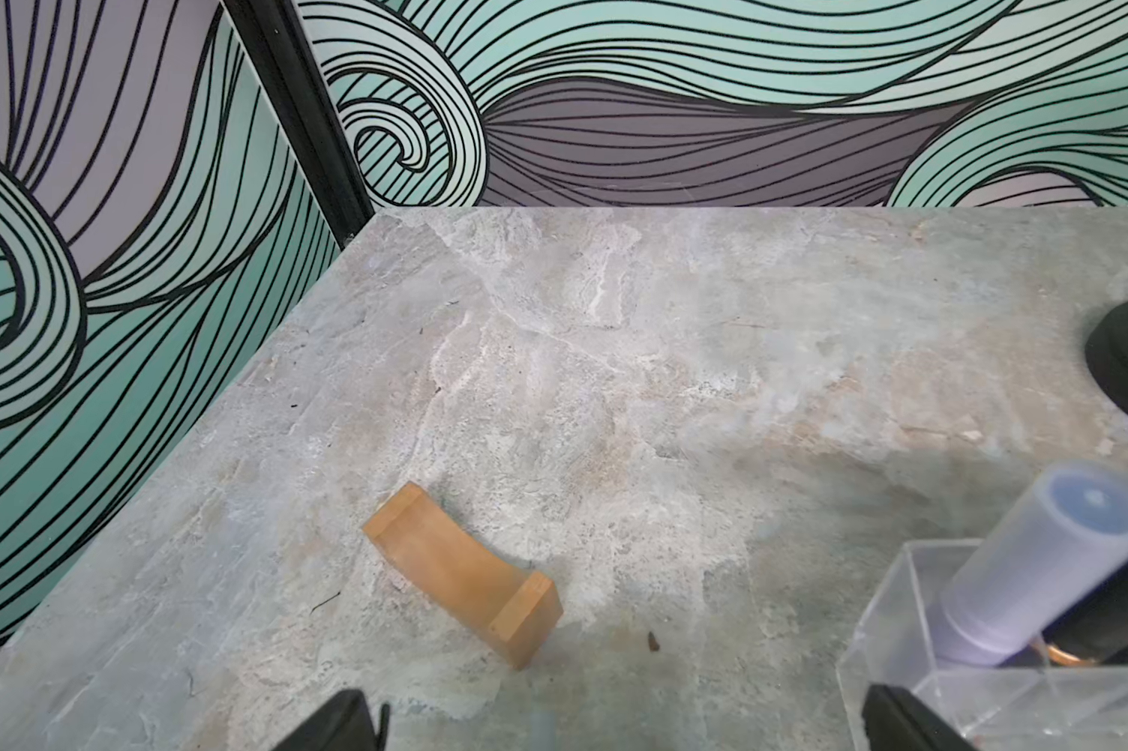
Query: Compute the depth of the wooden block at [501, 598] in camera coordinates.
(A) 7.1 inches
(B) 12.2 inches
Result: A
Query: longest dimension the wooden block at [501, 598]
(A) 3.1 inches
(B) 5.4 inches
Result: A
